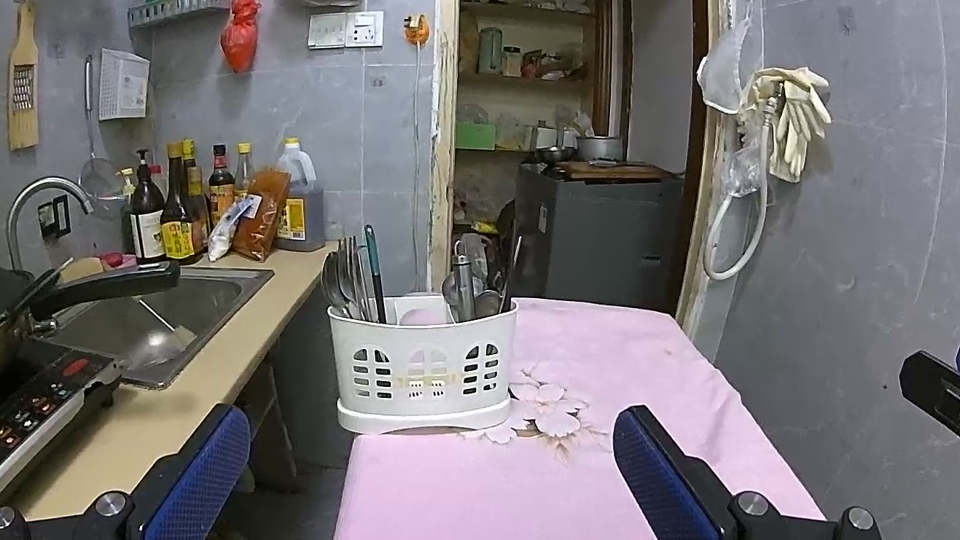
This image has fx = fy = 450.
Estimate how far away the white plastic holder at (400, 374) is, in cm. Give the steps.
Real size ≈ 17.4 cm
Edges: (336, 366), (510, 359)
Apparent size = sqrt((510 - 336)^2 + (366 - 359)^2) = 174 px
Distance = focal length * real size / apparent size = 450 * 17.4 / 174 = 45.0 cm
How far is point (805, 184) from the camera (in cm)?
73.3
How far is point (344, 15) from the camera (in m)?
0.867
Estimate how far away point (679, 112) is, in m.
1.381
